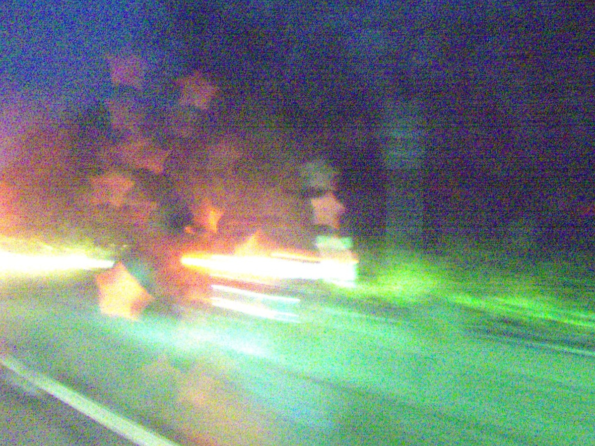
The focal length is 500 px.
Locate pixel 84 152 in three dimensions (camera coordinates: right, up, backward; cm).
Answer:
(-1368, 453, -3384)

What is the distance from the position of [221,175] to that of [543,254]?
12886 millimetres

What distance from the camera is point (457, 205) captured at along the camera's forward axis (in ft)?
40.8

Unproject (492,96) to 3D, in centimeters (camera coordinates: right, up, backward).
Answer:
(451, 283, -1092)

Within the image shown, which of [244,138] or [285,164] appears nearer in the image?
[285,164]

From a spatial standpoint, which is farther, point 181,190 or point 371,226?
point 181,190

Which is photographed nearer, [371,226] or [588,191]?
[588,191]

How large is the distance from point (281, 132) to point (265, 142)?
111 inches

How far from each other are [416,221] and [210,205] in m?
9.57

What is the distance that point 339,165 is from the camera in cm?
1541

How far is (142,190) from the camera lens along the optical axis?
78.5 feet

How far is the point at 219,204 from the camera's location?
727 inches

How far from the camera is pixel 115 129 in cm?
3571

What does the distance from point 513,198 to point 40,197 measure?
32.3m

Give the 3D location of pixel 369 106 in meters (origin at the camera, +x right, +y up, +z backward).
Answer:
(2.34, 3.62, -15.63)

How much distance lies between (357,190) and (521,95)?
563 centimetres

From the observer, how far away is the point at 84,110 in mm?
41735

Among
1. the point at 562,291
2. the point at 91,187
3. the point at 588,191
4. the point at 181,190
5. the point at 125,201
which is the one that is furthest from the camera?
the point at 91,187

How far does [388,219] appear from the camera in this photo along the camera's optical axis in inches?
526

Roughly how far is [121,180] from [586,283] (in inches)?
925

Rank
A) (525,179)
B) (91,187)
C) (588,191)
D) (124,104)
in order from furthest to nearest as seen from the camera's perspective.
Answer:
(124,104)
(91,187)
(525,179)
(588,191)

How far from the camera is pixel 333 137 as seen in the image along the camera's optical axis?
15.1 metres

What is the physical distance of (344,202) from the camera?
16022 millimetres
